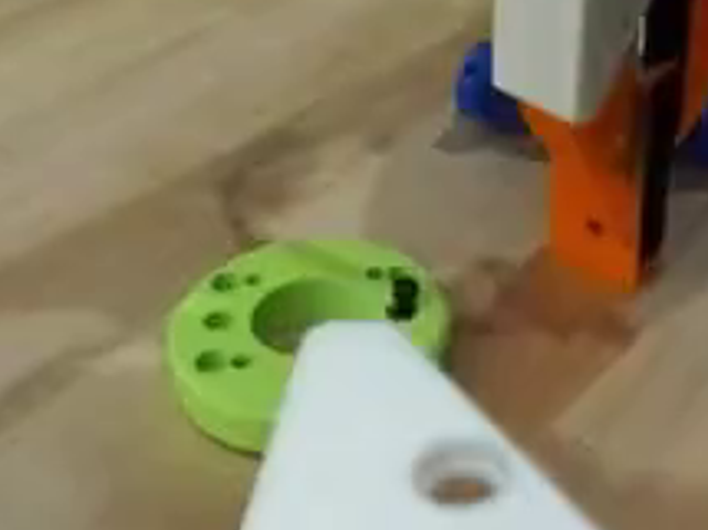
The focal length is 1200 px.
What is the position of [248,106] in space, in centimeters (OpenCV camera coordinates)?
(-4.5, -7.0, 54.4)

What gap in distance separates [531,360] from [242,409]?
0.10m

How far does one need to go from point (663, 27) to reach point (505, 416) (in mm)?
133

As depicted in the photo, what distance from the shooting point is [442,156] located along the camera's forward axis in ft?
1.66

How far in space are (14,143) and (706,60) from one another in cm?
29.2

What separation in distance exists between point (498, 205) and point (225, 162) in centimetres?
11.5

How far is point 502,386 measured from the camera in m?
0.40

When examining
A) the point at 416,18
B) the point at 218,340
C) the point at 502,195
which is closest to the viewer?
the point at 218,340

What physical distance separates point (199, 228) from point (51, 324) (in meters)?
0.07

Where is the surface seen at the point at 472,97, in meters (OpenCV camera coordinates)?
(0.049, -0.070, 0.498)

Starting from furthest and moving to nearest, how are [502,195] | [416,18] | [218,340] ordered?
[416,18], [502,195], [218,340]

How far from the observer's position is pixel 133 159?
1.694ft

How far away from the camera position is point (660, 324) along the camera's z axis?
41.3 cm

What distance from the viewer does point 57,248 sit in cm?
47.2

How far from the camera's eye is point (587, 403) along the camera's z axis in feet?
1.27

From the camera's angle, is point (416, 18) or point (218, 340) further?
point (416, 18)

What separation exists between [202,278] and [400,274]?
3.06 inches

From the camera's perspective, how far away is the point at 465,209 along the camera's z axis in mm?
475

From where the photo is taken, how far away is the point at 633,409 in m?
0.38

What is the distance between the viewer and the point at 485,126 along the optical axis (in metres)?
0.52

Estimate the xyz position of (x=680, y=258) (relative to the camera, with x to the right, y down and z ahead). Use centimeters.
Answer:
(12.2, -0.2, 44.1)

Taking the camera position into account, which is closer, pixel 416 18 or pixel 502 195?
pixel 502 195
